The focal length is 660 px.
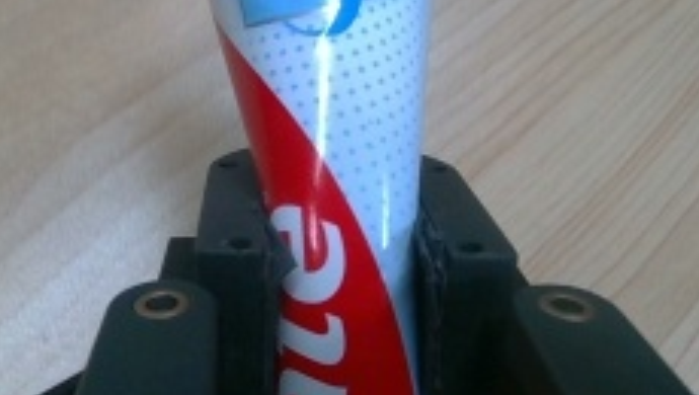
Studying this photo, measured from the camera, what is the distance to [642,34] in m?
0.225

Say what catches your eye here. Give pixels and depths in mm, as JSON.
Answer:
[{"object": "toothpaste tube", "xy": [329, 138], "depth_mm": 83}]

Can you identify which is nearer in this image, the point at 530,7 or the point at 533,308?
the point at 533,308

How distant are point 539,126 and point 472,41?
3.3 centimetres

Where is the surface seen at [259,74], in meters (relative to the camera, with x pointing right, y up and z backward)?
(-0.012, 0.016, -0.084)

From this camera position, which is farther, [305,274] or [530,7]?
[530,7]

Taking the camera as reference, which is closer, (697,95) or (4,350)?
(4,350)

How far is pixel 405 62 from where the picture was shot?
8.7 centimetres

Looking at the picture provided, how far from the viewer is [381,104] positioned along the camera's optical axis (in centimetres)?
8.5

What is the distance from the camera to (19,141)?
157 mm

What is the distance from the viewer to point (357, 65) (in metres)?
0.083

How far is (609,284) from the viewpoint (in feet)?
0.614

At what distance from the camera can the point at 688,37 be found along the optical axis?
230mm

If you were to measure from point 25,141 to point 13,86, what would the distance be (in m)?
0.016

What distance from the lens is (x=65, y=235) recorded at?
0.152 meters

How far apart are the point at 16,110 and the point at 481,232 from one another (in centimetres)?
12.7

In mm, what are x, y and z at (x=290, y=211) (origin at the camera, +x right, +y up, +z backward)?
(-8, -2, -85)

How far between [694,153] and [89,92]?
7.06 inches
